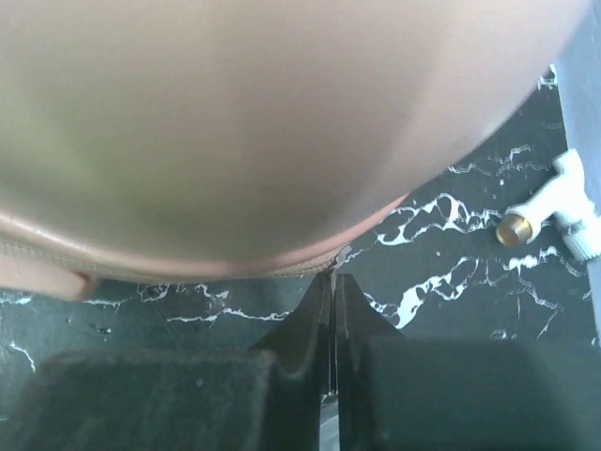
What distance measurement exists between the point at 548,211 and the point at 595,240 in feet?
0.13

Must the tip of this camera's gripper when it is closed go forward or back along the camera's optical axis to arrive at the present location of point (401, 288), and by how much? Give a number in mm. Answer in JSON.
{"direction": "forward", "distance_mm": 115}

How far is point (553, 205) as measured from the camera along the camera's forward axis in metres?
0.29

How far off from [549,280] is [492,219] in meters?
0.07

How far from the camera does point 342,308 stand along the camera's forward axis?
0.10m

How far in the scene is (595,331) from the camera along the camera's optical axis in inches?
11.97

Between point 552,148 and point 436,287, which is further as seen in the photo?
point 552,148

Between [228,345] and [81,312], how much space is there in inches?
2.95

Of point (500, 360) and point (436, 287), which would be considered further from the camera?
point (436, 287)

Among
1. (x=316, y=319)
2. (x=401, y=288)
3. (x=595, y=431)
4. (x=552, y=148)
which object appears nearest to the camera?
(x=595, y=431)

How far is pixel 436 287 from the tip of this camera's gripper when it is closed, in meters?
0.15

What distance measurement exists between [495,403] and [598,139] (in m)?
0.38

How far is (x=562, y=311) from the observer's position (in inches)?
11.74

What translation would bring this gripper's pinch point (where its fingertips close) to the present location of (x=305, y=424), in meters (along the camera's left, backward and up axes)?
(0.012, 0.094, -0.006)

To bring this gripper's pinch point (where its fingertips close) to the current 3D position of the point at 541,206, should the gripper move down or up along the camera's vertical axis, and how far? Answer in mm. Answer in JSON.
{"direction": "up", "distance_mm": 35}

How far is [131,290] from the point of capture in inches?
8.69

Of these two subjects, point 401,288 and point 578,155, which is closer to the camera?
point 401,288

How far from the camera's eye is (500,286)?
0.939 ft

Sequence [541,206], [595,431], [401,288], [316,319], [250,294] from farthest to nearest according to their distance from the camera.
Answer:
[541,206], [401,288], [250,294], [316,319], [595,431]

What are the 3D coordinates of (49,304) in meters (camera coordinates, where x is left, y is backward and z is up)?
(0.122, -0.210, -0.039)

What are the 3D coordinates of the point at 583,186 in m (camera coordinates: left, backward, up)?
(-0.224, -0.300, 0.031)

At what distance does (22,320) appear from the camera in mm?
206

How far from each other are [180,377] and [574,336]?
13.94 inches

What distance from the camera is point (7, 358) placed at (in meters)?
0.20

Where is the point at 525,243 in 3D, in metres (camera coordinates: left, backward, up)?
(-0.174, -0.300, -0.014)

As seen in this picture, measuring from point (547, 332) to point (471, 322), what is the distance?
0.07 meters

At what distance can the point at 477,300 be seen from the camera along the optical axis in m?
0.28
